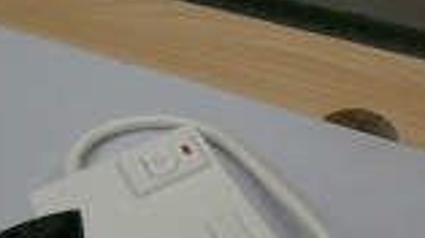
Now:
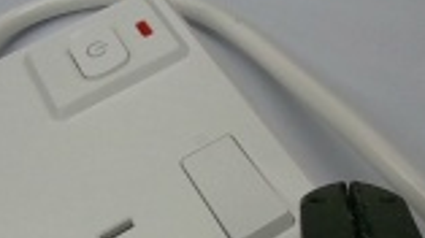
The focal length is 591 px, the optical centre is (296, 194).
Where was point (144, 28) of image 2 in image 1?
[186, 149]
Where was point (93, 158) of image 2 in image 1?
[158, 221]
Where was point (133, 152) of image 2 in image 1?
[181, 219]
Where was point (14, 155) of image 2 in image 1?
[114, 218]
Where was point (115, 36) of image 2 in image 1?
[169, 153]
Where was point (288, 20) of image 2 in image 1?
[268, 143]
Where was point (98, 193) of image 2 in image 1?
out of view
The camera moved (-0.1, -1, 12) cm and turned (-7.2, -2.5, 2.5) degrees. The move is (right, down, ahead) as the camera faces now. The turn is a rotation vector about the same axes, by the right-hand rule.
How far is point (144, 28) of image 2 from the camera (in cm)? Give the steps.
In image 1: (186, 149)
Lens distortion: small
With the camera's turn undone = (186, 149) rotated by (7.2, 2.5, -2.5) degrees = (207, 78)
Parallax in x = 207 - 144 = 63 px
Pixels from centre = 207 - 296 = -89 px
Depth = (focal length * move right - pixels from centre * move ahead) / parallax = (591 * (-0.1) - (-89) * 12) / 63 = (-59.1 - (-1068)) / 63 = 1008.9 / 63 = 16.0 cm
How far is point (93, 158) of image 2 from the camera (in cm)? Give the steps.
In image 1: (158, 221)
Lens distortion: small
With the camera's turn undone = (158, 221) rotated by (7.2, 2.5, -2.5) degrees = (184, 152)
Parallax in x = 184 - 93 = 91 px
Pixels from centre = 184 - 296 = -112 px
Depth = (focal length * move right - pixels from centre * move ahead) / parallax = (591 * (-0.1) - (-112) * 12) / 91 = (-59.1 - (-1344)) / 91 = 1284.9 / 91 = 14.1 cm
